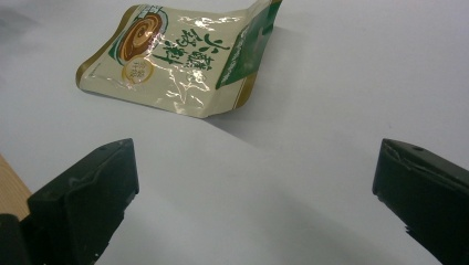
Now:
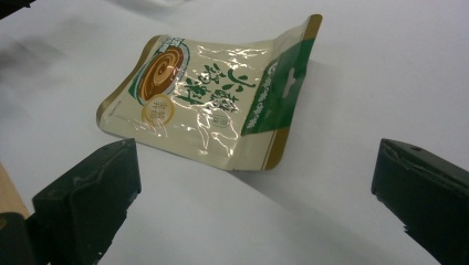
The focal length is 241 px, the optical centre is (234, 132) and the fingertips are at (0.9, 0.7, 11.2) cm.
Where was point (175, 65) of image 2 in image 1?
[154, 29]
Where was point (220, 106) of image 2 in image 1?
[197, 65]
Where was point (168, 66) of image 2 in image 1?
[147, 31]
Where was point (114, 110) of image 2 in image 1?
[94, 71]
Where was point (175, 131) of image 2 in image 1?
[154, 88]
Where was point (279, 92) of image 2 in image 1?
[250, 48]
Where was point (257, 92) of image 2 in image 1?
[231, 53]
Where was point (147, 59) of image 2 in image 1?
[127, 25]
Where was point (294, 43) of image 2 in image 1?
[264, 8]
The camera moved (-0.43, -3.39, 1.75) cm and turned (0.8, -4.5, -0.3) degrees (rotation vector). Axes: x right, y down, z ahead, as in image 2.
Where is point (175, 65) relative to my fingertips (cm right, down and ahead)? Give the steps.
In image 1: (154, 29)
Lens distortion: small
With the camera's turn undone = (154, 29) rotated by (-0.8, 4.5, 0.3) degrees = (175, 35)
Disparity in y = 35 − 65 = -30 px
Pixels from centre = 35 − 132 = -97 px
Depth = (focal length × move down − pixels from centre × move ahead) / disparity = (241 × (-3.39) − (-97) × 1.75) / (-30) = (-816.99 − (-169.75)) / (-30) = -647.24 / (-30) = 21.6 cm
Right of the camera = (x − centre x) × depth / focal length = (175 − 234) × 21.6 / 241 = -5.3 cm
Down from the camera = (y − centre y) × depth / focal length = (65 − 132) × 21.6 / 241 = -6.0 cm
From the fingertips = (right, down, depth) − fingertips = (-5.3, -6.0, 21.6) − (0.9, 0.7, 11.2) = (-6.2, -6.7, 10.4) cm
Between the fingers? no
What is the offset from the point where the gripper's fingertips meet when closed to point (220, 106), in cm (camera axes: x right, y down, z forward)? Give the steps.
In image 1: (197, 65)
Lens distortion: small
With the camera's turn undone = (197, 65) rotated by (-0.8, 4.5, 0.3) degrees = (217, 69)
Disparity in y = 69 − 106 = -37 px
Pixels from centre = 69 − 132 = -63 px
Depth = (focal length × move down − pixels from centre × move ahead) / disparity = (241 × (-3.39) − (-63) × 1.75) / (-37) = (-816.99 − (-110.25)) / (-37) = -706.74 / (-37) = 19.1 cm
Right of the camera = (x − centre x) × depth / focal length = (220 − 234) × 19.1 / 241 = -1.1 cm
Down from the camera = (y − centre y) × depth / focal length = (106 − 132) × 19.1 / 241 = -2.1 cm
From the fingertips = (right, down, depth) − fingertips = (-1.1, -2.1, 19.1) − (0.9, 0.7, 11.2) = (-2.0, -2.8, 7.9) cm
Between the fingers? no
